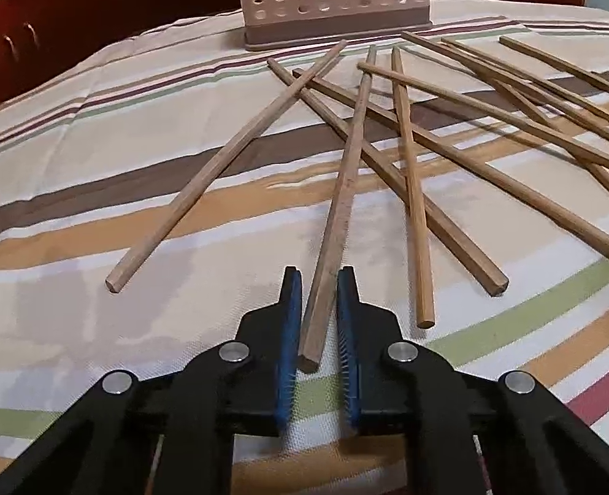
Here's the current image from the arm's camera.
1. The spot at (430, 169) or the spot at (38, 106): which one is nearer the camera?
spot at (430, 169)
2. How far away from the viewer does the tabletop at (13, 220) sit (cm)? Digits only.
18.2
3. What is the direct line distance between the wooden chopstick at (341, 195) and the tabletop at (13, 220) (cm)? Digits only.
19.6
4. Quick one: depth of the spot at (89, 367) (cm)? Digits only.
12.1
